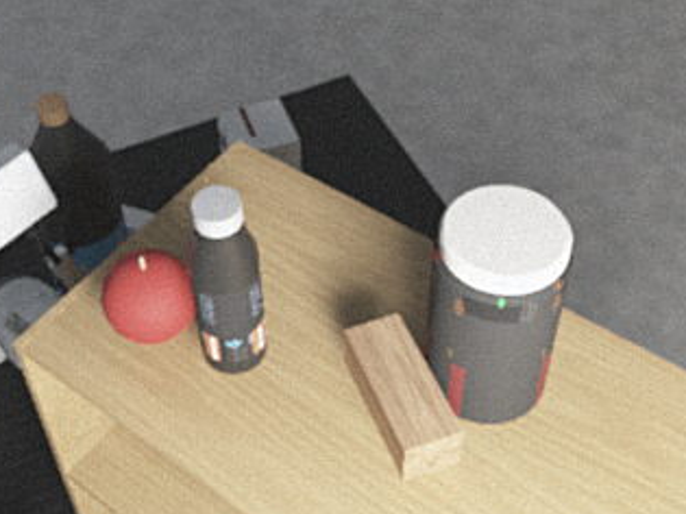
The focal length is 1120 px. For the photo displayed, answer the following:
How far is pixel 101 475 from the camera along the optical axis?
91.2 centimetres

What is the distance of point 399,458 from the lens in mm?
706

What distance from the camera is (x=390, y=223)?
0.854m

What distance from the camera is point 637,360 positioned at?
77.5cm
